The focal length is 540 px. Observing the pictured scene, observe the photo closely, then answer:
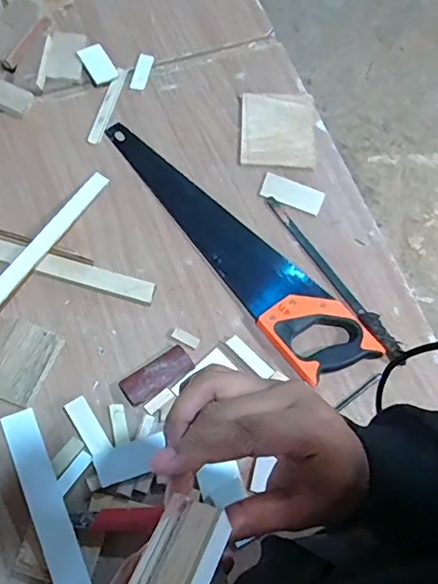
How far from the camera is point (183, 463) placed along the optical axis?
231 millimetres

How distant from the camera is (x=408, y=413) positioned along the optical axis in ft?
1.179

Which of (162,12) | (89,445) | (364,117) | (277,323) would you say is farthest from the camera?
(364,117)

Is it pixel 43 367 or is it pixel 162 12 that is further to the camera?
pixel 162 12

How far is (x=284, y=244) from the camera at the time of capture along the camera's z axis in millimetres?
827

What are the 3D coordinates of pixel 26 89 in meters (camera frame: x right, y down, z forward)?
(-0.307, -0.312, 0.891)

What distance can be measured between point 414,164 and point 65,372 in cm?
151.2

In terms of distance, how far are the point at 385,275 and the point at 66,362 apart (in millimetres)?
478

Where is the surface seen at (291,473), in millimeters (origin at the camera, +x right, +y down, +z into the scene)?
(38, 95, 270)

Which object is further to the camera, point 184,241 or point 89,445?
point 184,241

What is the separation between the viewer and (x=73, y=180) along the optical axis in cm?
84.2

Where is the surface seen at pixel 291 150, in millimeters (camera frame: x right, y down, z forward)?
(111, -214, 903)

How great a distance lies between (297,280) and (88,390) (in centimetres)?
33.4

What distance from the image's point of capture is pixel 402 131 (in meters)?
1.924

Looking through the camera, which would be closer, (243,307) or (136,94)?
(243,307)

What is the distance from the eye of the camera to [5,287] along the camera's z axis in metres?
0.740

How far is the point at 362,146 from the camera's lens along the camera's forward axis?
1.882 metres

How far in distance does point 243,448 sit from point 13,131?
78.3 cm

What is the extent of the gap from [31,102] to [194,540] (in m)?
0.833

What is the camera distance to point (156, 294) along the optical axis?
2.518 ft

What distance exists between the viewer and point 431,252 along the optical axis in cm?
176.2

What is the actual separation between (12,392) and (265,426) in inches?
20.48

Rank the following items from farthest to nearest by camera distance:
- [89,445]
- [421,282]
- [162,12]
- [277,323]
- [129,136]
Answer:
[421,282], [162,12], [129,136], [277,323], [89,445]
